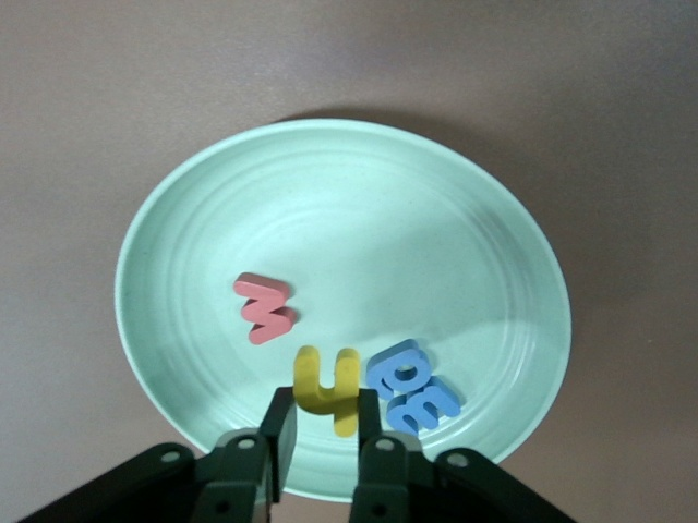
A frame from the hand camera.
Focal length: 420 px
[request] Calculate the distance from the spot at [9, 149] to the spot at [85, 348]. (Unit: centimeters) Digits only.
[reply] 11
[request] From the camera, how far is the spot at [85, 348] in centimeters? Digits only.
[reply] 24
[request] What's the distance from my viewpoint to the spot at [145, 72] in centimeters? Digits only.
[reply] 17
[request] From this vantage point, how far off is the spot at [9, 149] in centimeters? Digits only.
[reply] 19
